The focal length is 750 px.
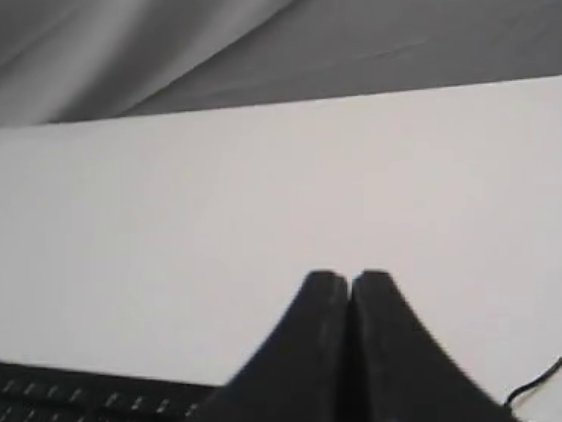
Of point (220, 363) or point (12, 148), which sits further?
point (12, 148)

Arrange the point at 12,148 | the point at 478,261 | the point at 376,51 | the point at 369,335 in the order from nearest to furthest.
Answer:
the point at 369,335 < the point at 478,261 < the point at 12,148 < the point at 376,51

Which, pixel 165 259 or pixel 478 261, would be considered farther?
pixel 165 259

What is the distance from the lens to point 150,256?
0.616m

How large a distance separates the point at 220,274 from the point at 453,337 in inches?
7.66

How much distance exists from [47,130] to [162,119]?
0.576ft

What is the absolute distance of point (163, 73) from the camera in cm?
135.4

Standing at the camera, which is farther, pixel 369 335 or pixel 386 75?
pixel 386 75

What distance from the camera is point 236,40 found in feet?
4.157

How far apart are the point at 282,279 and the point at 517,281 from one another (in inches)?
6.41

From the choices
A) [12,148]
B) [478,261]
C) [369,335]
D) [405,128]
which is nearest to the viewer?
[369,335]

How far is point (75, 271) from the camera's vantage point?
63.2 cm

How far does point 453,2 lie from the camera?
1.120 metres

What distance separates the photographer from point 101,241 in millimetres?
663

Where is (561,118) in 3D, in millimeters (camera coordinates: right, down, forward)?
(226, -75, 589)

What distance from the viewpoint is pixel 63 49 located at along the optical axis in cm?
137.1

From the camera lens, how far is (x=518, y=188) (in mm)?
530

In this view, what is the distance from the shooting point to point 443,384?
81mm

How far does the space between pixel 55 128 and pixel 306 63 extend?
478 mm

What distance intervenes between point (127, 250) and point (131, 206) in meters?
0.076

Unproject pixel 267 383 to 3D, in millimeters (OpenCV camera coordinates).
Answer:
(-1, 18, 82)

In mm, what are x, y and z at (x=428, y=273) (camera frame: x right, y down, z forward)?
(96, 41, 487)
